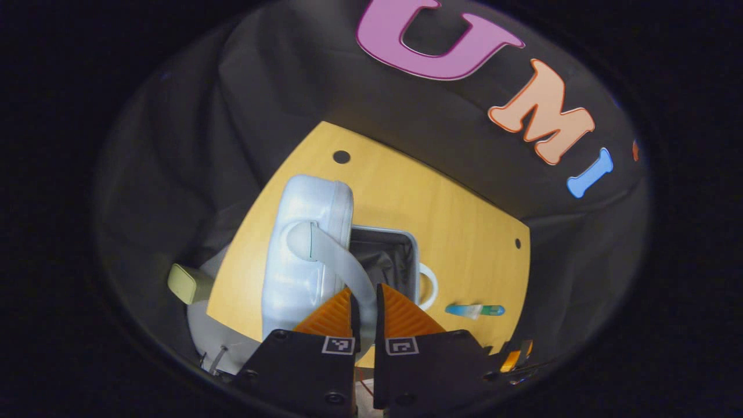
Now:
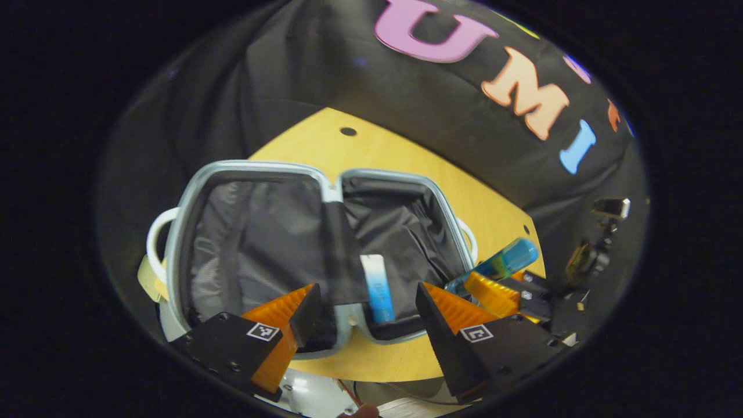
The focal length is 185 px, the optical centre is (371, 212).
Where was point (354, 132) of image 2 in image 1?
[347, 157]
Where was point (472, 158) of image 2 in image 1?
[471, 176]
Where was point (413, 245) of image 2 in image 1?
[387, 279]
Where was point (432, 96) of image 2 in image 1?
[431, 116]
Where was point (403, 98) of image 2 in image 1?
[398, 118]
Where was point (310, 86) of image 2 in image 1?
[300, 101]
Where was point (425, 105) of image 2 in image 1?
[423, 126]
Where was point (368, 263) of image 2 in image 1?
hidden
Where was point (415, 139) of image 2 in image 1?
[413, 155]
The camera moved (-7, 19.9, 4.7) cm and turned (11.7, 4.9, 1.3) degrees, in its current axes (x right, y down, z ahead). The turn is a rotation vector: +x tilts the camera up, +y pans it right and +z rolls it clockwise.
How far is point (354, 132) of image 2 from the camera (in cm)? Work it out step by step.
Same point in image 1: (347, 157)
Lens distortion: too large to triangulate
Depth ≈ 53.2 cm
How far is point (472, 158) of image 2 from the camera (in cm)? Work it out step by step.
Same point in image 1: (471, 176)
Lens distortion: too large to triangulate
Depth ≈ 59.1 cm
